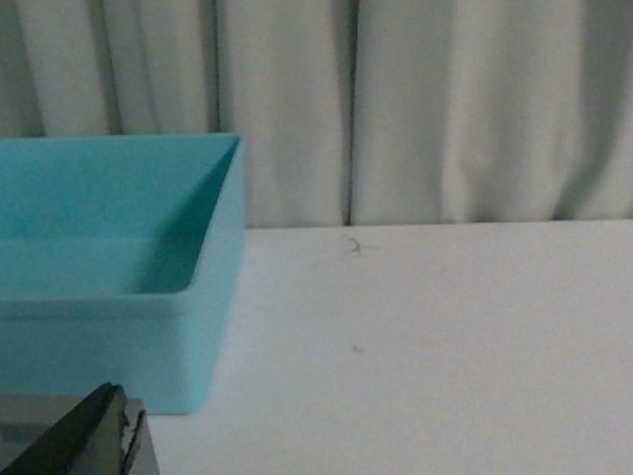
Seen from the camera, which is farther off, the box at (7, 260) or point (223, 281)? The box at (7, 260)
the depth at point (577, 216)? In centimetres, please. Around 64.9 centimetres
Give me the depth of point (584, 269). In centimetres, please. Around 58.3 centimetres
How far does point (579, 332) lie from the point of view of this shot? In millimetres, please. Around 513 millimetres
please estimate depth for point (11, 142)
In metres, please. Around 0.591 metres
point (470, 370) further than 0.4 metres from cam Yes
